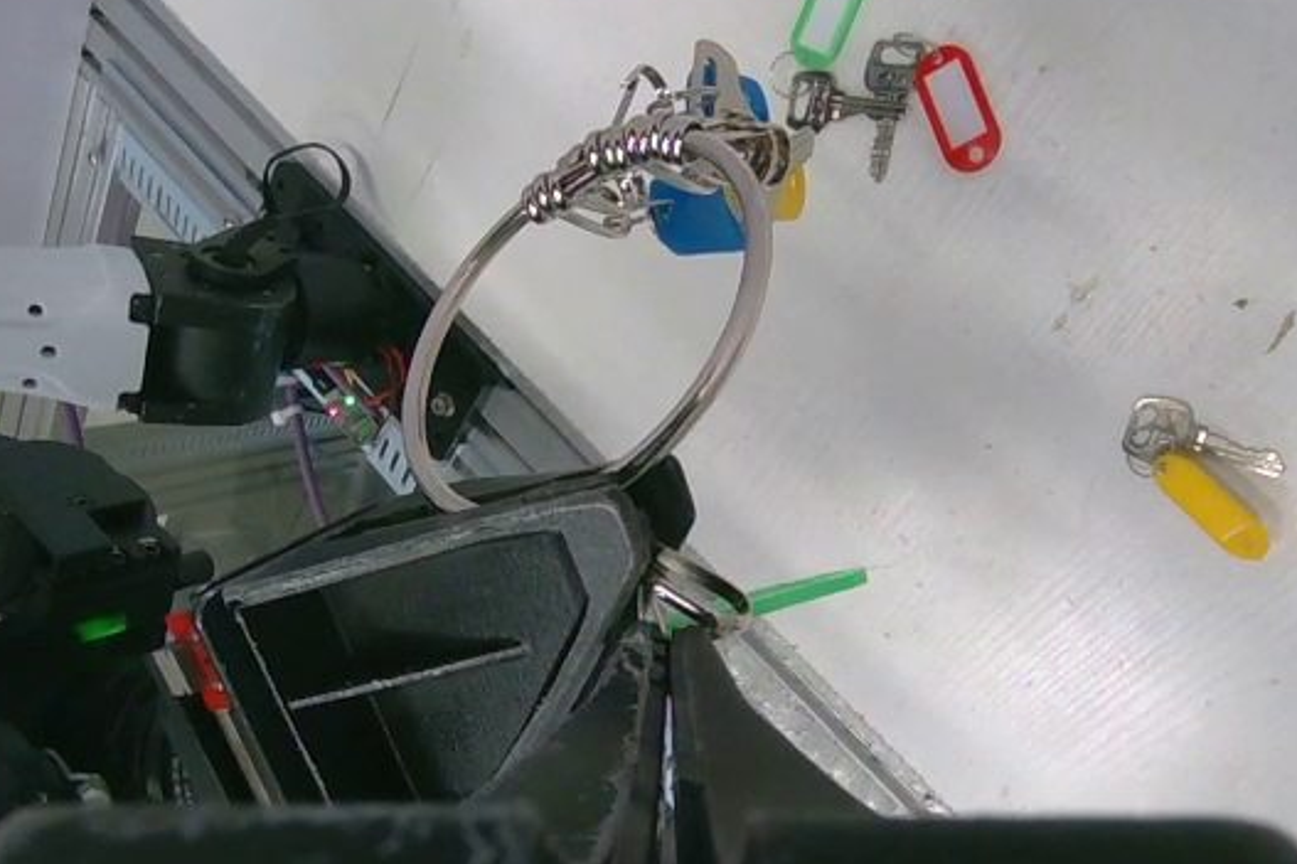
Should a rope on the yellow-tagged key at <1214, 508> be pulled leftwards to centre it in the frame? Yes.
To line the red tag at <953, 94> up horizontally with the yellow-tagged key at <1214, 508> in the image, which way should it not slide, left or right? Left.
